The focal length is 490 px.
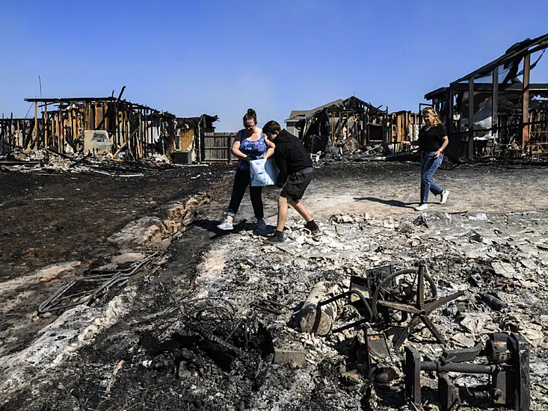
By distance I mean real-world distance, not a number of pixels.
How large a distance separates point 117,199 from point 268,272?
6621mm

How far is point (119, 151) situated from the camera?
2346cm

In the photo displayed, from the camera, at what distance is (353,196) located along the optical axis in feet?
30.0

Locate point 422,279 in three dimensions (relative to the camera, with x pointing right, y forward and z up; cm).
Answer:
(107, 353, -53)

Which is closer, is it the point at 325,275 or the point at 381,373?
the point at 381,373

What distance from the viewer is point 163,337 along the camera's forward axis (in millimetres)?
3699

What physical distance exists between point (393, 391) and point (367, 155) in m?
21.4

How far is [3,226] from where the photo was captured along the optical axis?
7663mm

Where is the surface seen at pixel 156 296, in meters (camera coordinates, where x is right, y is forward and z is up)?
(-1.16, 4.81, -0.89)

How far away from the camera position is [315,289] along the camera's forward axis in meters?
4.37

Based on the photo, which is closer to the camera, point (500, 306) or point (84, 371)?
point (84, 371)

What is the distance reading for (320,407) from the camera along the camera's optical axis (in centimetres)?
293

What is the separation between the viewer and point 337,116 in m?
27.3

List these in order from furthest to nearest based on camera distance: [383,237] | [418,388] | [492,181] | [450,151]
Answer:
[450,151] → [492,181] → [383,237] → [418,388]

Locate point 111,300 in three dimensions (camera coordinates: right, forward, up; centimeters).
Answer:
(-151, 454, -89)

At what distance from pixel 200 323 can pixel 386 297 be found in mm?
1494

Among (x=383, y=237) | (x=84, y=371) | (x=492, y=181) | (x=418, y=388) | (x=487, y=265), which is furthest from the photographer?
(x=492, y=181)

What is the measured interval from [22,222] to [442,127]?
6.80 m

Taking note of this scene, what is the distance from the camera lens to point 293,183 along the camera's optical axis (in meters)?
6.02

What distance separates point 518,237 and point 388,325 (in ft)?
9.74

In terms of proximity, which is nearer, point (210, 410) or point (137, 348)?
point (210, 410)

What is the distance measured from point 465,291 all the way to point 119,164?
17306 millimetres

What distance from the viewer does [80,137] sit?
23.7 meters
